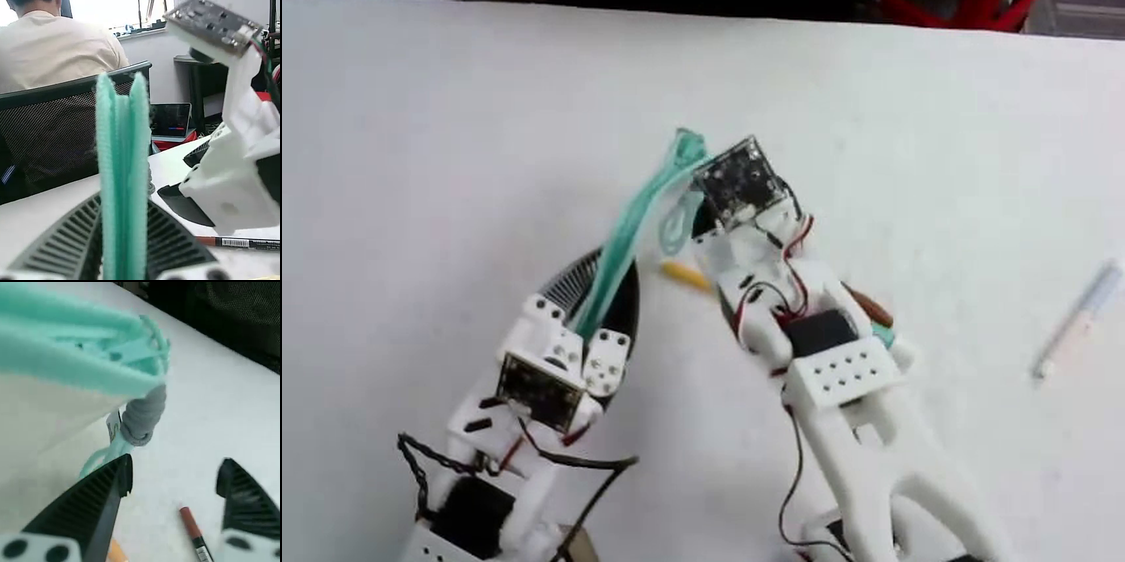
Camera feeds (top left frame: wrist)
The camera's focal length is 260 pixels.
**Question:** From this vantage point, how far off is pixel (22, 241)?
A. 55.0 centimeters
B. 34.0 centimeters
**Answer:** B

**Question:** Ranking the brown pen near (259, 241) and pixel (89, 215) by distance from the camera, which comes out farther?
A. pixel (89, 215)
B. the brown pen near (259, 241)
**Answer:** B

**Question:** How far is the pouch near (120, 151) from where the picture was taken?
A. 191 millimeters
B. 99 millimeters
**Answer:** B

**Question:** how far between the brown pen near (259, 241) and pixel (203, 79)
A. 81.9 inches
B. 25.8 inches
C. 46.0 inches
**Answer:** A

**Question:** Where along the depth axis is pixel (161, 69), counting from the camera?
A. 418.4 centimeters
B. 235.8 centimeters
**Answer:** B

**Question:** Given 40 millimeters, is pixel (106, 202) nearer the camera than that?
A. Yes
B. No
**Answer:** B

